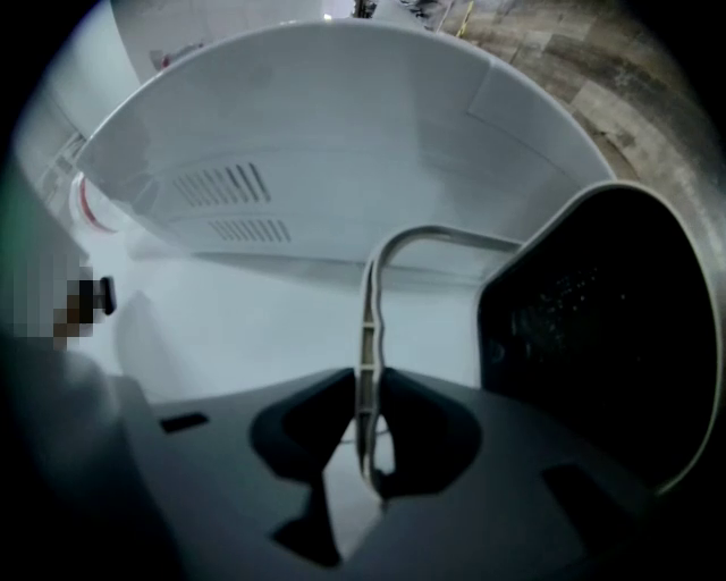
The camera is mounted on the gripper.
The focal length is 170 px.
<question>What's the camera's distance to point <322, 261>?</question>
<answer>29.7 centimetres.</answer>
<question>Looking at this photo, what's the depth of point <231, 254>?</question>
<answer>28.4 centimetres.</answer>
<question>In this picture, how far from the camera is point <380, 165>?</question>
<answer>11.7 centimetres.</answer>
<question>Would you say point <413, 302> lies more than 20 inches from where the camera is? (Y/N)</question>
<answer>N.</answer>
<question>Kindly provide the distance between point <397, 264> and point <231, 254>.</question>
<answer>31.7 centimetres.</answer>
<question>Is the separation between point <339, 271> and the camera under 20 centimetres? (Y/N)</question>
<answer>N.</answer>
